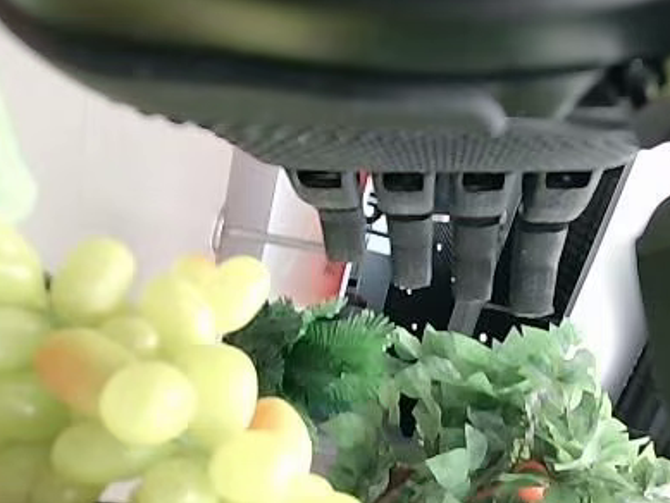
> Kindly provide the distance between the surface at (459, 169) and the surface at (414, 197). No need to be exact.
about 0.05 m
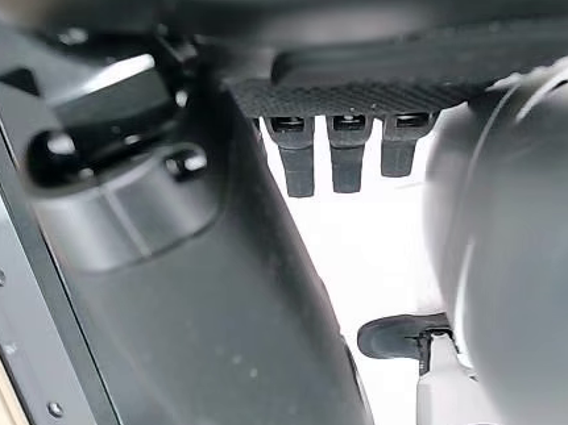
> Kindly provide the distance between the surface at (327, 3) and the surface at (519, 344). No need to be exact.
about 0.07 m
